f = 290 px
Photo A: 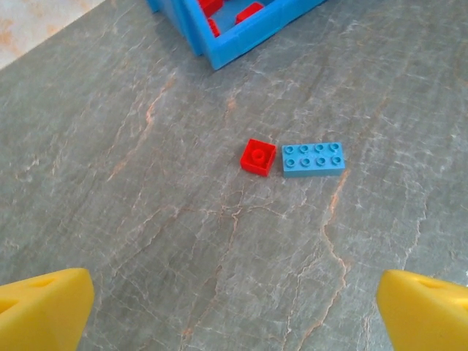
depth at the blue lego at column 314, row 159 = 12 inches
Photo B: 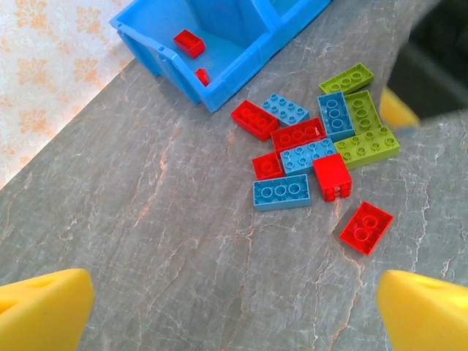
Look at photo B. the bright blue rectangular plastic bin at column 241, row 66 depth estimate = 16 inches
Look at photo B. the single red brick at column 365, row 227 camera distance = 11 inches
